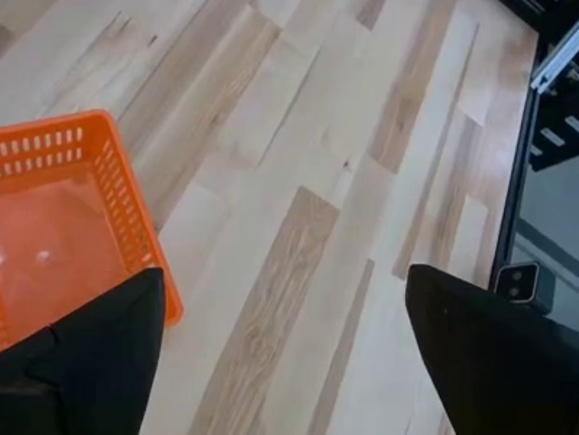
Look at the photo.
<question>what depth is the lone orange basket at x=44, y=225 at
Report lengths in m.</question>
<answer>Approximately 0.330 meters.</answer>
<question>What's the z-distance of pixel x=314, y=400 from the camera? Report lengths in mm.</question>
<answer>Around 396 millimeters.</answer>
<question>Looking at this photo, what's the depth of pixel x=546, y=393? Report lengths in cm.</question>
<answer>It's about 6.8 centimeters away.</answer>
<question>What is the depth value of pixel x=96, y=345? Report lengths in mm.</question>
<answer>Roughly 67 millimeters from the viewpoint.</answer>
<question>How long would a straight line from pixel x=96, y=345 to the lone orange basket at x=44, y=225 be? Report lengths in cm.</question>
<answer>Straight line: 30.4 centimeters.</answer>
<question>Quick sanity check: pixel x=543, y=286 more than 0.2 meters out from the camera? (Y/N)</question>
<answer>Y</answer>
